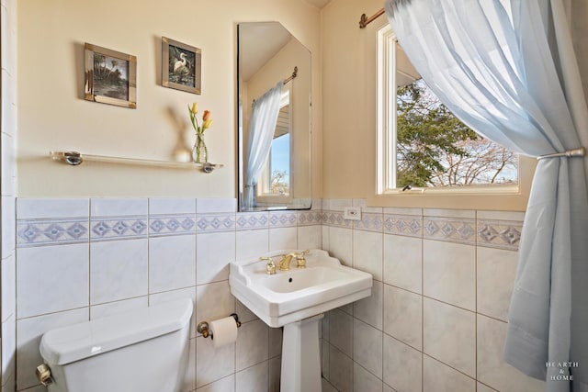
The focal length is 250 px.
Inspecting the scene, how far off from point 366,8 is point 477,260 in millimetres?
1384

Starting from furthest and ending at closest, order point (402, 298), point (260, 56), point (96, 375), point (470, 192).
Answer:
1. point (260, 56)
2. point (402, 298)
3. point (470, 192)
4. point (96, 375)

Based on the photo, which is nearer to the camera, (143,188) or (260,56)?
(143,188)

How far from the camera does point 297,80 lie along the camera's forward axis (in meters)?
1.58

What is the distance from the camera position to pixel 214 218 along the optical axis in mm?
1254

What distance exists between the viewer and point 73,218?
0.95 metres

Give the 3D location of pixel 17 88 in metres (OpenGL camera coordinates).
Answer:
(-0.98, 0.38, -0.88)

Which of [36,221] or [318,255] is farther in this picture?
[318,255]

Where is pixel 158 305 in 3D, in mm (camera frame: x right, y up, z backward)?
(-604, -487, -1098)

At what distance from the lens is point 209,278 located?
1240 millimetres

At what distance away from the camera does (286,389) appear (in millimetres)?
1210

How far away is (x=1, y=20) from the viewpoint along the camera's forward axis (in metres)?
0.75

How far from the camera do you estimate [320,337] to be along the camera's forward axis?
1.65 meters

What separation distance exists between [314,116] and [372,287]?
1111 millimetres

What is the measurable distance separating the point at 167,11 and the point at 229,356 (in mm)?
1737

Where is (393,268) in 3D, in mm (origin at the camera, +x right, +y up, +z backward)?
(493, -359, -1217)

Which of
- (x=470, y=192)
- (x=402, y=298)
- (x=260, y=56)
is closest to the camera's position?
(x=470, y=192)

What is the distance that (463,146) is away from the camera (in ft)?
3.51

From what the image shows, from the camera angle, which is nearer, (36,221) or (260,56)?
(36,221)

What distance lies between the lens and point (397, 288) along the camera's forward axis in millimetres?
1198

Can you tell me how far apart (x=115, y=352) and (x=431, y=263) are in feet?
4.13

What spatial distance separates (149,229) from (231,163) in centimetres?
50

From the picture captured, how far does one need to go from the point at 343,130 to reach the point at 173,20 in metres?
1.03
